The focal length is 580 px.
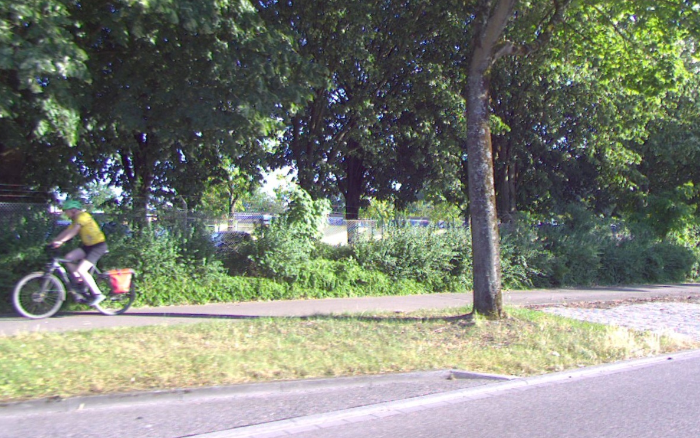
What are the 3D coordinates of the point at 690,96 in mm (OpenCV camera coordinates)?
(12518, -4329, 22151)

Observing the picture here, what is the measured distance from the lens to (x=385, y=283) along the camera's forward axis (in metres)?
14.8

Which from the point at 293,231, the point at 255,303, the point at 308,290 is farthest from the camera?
the point at 293,231

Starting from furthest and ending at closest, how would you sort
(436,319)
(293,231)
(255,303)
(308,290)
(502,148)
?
(502,148)
(293,231)
(308,290)
(255,303)
(436,319)

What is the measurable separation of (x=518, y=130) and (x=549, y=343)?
14.3m

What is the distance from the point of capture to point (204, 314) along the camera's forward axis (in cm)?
954

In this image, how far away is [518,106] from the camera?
21.3 meters

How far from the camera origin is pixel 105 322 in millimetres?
8702

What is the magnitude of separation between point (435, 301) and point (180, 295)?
5424 mm

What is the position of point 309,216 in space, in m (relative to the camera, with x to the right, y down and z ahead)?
(-1.07, -0.05, 14.95)

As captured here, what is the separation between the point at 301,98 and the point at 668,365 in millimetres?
6660

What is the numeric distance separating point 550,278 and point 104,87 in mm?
13941

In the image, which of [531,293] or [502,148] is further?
[502,148]

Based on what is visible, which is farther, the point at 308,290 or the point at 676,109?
the point at 676,109

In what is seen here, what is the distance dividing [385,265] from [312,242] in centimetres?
203

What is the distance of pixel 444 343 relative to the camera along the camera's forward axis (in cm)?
822

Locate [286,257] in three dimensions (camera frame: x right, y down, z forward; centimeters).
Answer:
(-148, 84, 1335)

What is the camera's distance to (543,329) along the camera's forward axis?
9302 millimetres

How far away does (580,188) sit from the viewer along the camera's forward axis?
29.0 meters

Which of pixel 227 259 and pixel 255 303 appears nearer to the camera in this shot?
pixel 255 303

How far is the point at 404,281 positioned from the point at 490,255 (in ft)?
16.2

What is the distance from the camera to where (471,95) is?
414 inches

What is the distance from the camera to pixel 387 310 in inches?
414
